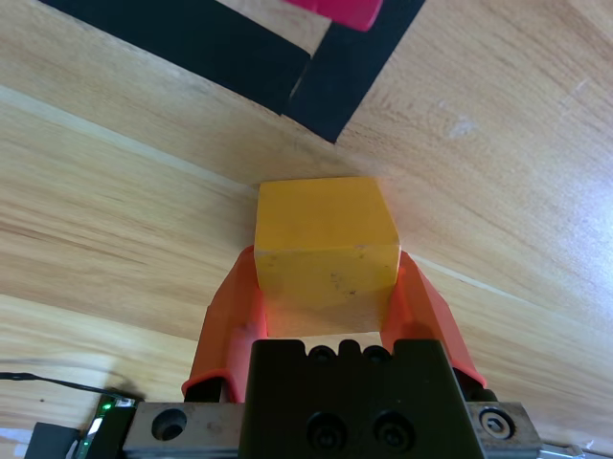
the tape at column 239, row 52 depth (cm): 10.5
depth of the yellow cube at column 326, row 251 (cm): 10.8
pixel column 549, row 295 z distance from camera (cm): 18.5
